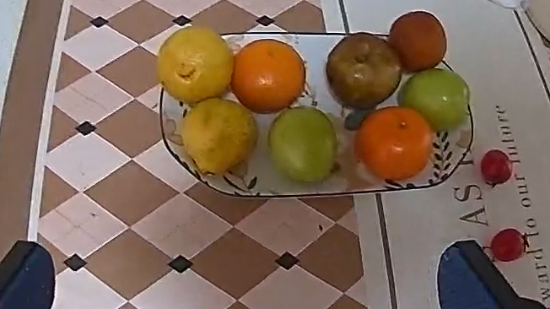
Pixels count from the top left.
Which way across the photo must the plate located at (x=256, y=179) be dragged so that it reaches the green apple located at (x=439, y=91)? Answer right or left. right
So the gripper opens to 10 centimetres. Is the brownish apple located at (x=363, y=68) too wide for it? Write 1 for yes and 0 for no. 0
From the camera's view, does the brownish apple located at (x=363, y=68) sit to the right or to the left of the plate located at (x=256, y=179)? right
